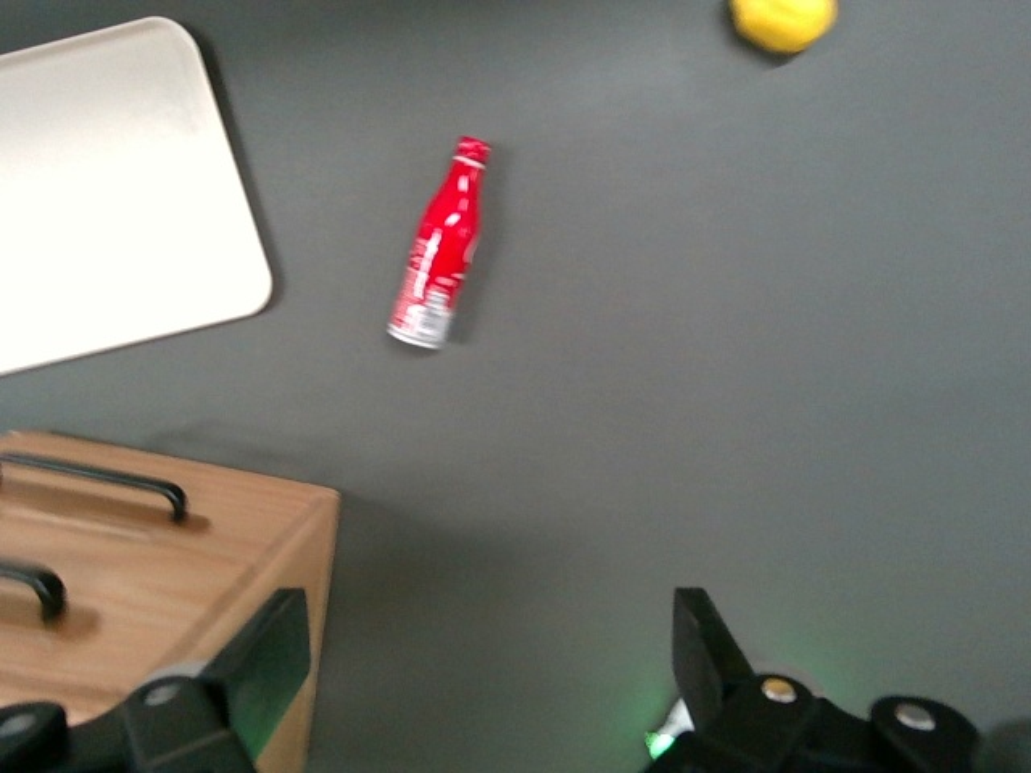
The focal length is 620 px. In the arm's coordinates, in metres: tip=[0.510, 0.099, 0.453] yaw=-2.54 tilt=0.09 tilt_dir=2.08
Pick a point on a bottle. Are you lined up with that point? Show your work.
Bottle: pixel (448, 229)
Spot straight below the gripper: (518, 337)
Offset right in the picture ~ -0.059 m
Offset up in the picture ~ 0.102 m
Picture right, in the arm's axes = (cos(yaw), sin(yaw)) = (cos(-2.54), sin(-2.54)) = (-0.824, -0.566)
Picture up, in the arm's axes = (-sin(yaw), cos(yaw)) = (0.566, -0.824)
Move = offset right * picture right + offset up * picture up = -0.059 * (-0.824, -0.566) + 0.102 * (0.566, -0.824) = (0.106, -0.051) m
Target = tip + move = (0.510, 0.099) + (0.106, -0.051) = (0.616, 0.048) m
Distance to move = sqrt(0.106**2 + (-0.051)**2) = 0.118 m
Lined up (within 0.02 m)? 0.118 >= 0.02, so no
